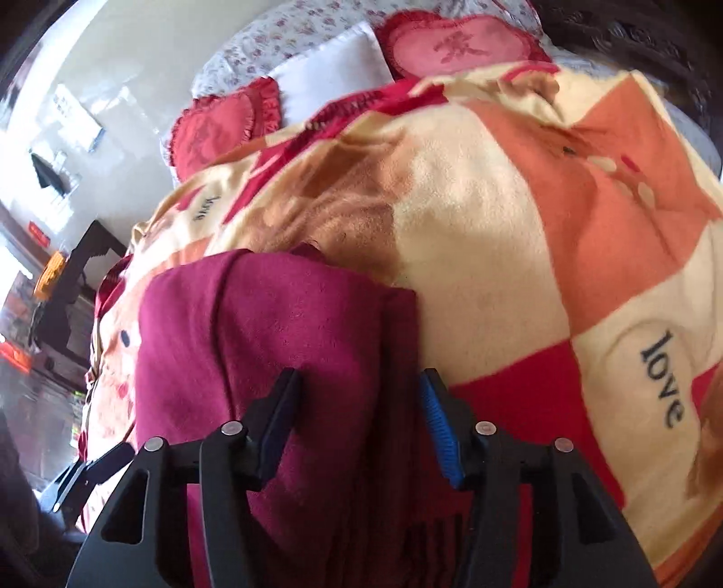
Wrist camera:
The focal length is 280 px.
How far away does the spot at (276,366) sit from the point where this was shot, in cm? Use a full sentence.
The estimated depth of the spot at (276,366) from the camera is 11.8 cm.
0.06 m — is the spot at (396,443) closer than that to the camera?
no
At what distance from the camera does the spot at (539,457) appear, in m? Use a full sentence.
From the viewpoint of this photo, the spot at (539,457) is 0.062 m away.
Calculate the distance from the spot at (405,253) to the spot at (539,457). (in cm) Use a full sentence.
Measured point to point, the spot at (405,253) and the spot at (539,457) are 11.1 cm apart.
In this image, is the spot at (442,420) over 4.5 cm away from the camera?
yes
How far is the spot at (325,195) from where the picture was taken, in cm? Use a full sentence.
The spot at (325,195) is at a depth of 17.6 cm.
